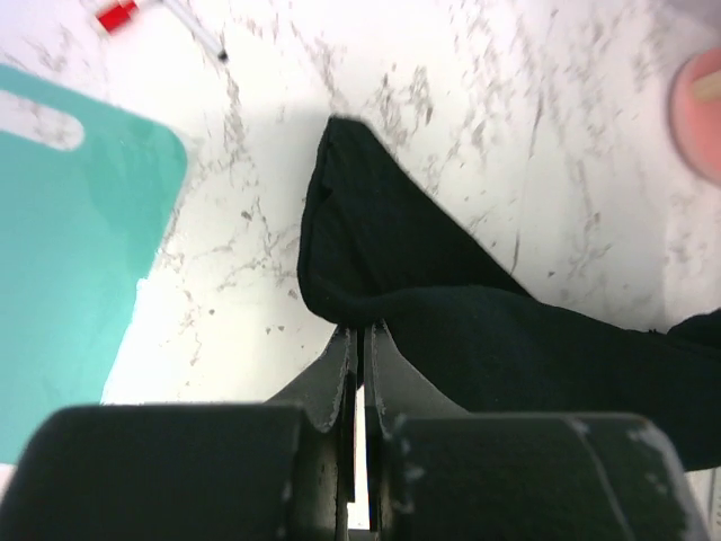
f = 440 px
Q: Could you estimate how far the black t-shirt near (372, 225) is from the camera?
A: The black t-shirt near (372, 225) is at a depth of 427 millimeters.
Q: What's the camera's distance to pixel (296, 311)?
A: Judging by eye, pixel (296, 311) is 423 millimeters from the camera.
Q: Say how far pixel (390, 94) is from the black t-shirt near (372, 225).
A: Pixel (390, 94) and the black t-shirt near (372, 225) sit about 146 millimeters from each other.
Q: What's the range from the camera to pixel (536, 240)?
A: From where the picture was taken, pixel (536, 240) is about 512 millimeters away.
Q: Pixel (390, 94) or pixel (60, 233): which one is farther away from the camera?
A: Out of pixel (390, 94) and pixel (60, 233), the one further from the camera is pixel (390, 94).
